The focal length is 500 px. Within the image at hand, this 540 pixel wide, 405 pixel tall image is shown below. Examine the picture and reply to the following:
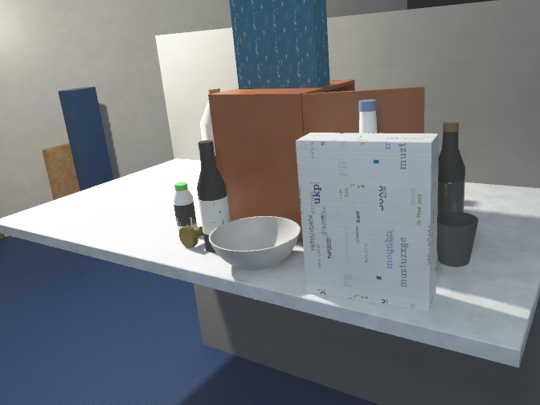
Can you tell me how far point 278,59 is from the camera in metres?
1.058

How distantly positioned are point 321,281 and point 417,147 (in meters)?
0.281

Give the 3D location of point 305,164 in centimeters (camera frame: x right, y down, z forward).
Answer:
(5.6, -6.0, 77.3)

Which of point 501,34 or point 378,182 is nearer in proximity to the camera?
point 378,182

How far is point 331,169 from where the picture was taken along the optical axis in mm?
756

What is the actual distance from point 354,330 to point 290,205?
33.30 inches

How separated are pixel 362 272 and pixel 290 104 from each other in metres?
0.367

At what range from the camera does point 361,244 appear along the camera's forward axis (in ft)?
2.538

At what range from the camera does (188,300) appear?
2.611 metres

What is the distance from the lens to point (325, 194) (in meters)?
0.773

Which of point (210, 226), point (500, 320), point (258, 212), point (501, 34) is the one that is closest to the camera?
point (500, 320)

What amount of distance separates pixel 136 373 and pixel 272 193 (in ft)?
4.473

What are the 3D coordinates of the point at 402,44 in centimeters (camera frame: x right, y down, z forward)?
(35.8, -42.5, 132.6)

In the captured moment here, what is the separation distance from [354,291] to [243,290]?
0.214 m

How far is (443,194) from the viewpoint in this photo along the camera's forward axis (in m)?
0.997

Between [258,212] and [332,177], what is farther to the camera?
[258,212]

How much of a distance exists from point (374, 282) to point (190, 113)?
123.5 centimetres

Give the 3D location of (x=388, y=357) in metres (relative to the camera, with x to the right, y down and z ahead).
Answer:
(0.403, 0.528, 1.676)

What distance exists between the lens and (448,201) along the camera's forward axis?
3.264ft

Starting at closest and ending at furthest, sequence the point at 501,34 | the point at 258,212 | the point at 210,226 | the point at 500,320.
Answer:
the point at 500,320
the point at 210,226
the point at 258,212
the point at 501,34

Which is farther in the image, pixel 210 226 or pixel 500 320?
pixel 210 226

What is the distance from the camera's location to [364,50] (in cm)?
139.1

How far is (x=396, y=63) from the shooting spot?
135.2 centimetres
